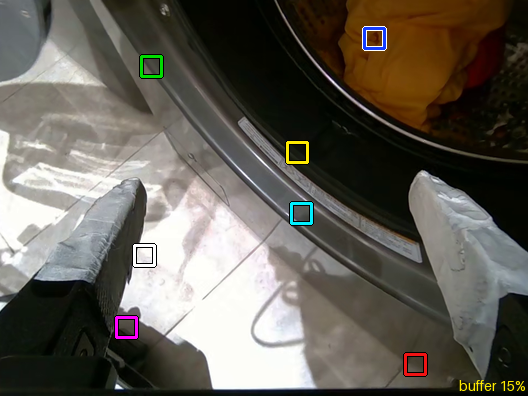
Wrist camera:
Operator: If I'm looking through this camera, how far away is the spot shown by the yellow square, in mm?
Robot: about 384 mm
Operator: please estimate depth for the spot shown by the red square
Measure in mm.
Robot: about 606 mm
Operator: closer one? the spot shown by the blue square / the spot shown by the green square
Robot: the spot shown by the green square
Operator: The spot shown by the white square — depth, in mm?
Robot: about 686 mm
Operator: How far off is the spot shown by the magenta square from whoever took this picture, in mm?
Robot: about 660 mm
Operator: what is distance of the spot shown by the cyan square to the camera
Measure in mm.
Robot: about 394 mm
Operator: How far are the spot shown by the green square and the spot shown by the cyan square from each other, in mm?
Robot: about 238 mm
